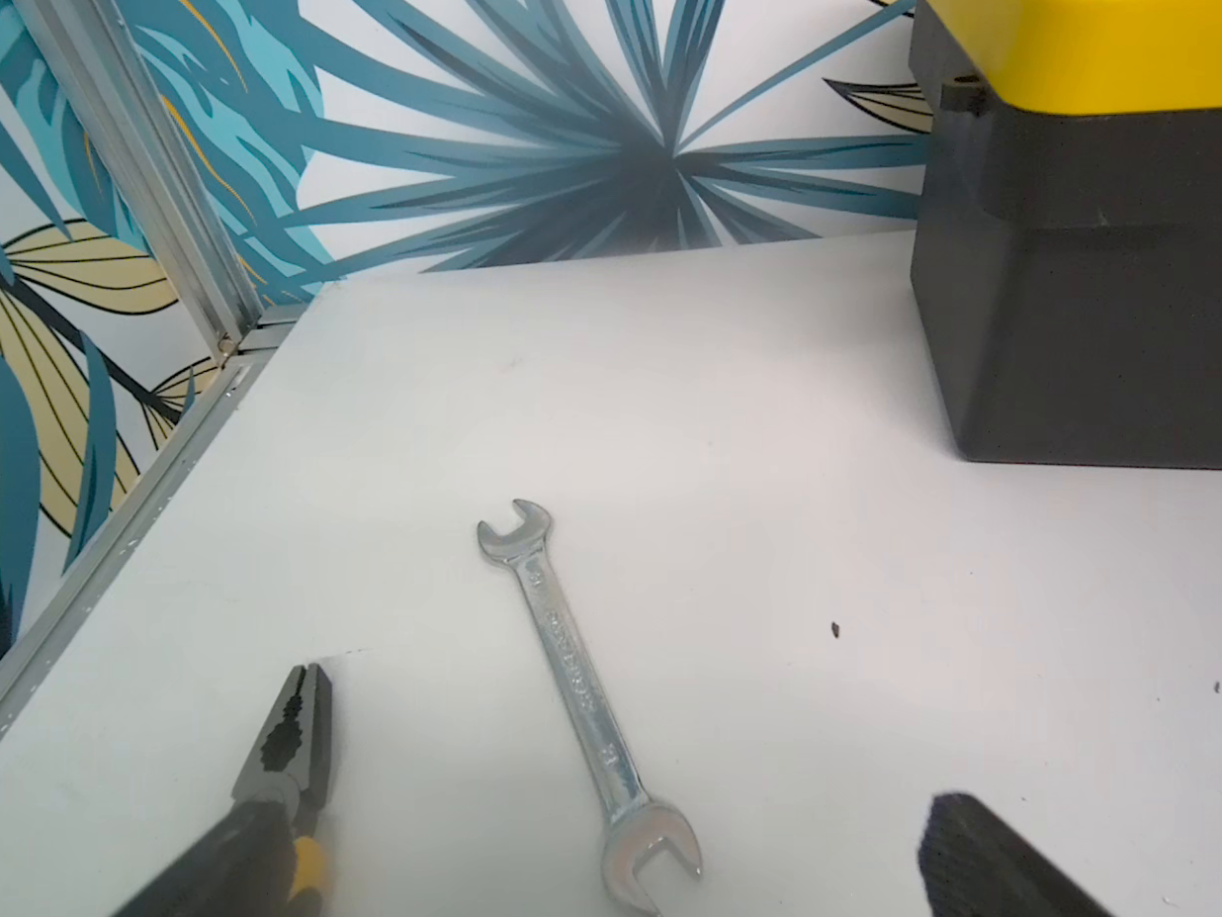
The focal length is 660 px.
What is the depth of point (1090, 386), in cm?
22.9
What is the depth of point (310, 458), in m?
0.322
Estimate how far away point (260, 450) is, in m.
0.332
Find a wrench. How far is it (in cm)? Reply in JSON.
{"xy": [647, 822], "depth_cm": 18.3}
